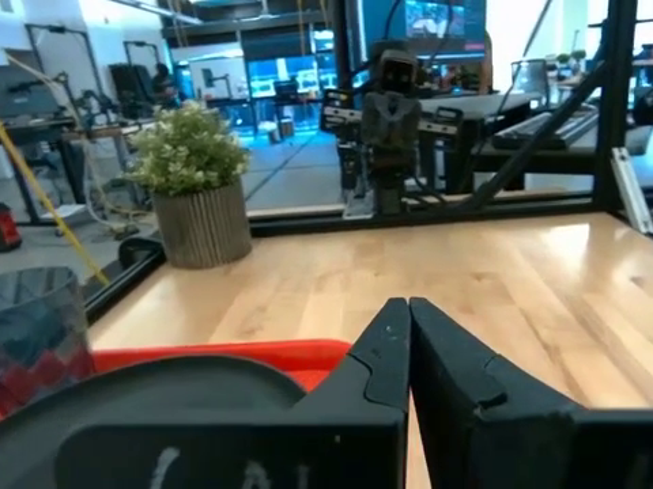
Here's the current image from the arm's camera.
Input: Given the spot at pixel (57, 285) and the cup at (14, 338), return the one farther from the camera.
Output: The spot at pixel (57, 285) is the more distant one.
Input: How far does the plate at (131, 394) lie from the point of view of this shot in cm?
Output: It's 36.4 cm away.
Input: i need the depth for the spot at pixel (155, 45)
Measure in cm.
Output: 531.2 cm, roughly.
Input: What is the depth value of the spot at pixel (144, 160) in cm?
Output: I'd estimate 62.1 cm.
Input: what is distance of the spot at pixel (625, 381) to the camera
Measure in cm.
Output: That's 32.5 cm.
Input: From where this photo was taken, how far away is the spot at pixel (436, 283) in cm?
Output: Its depth is about 53.2 cm.
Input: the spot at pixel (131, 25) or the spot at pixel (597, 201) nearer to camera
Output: The spot at pixel (597, 201) is closer.
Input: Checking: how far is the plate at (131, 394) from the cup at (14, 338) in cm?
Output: Best guess: 9.1 cm.
